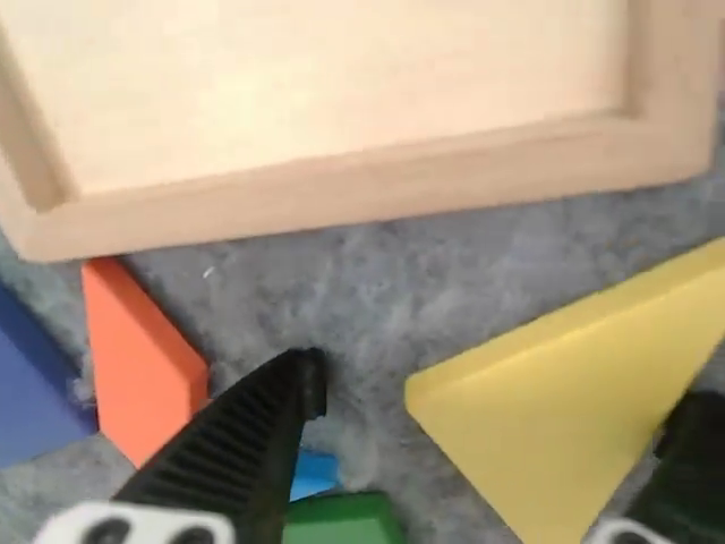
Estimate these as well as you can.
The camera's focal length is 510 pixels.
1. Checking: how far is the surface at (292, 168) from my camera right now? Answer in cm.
It's roughly 8.9 cm from the lens.
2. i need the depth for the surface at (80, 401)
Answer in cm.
The camera is 13.0 cm from the surface at (80, 401).
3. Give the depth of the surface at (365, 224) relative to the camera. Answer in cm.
I'd say 9.8 cm.
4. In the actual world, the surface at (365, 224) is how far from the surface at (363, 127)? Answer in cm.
Looks like 1.9 cm.
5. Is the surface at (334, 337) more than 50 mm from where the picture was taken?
Yes
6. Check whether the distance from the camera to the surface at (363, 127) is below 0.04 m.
No
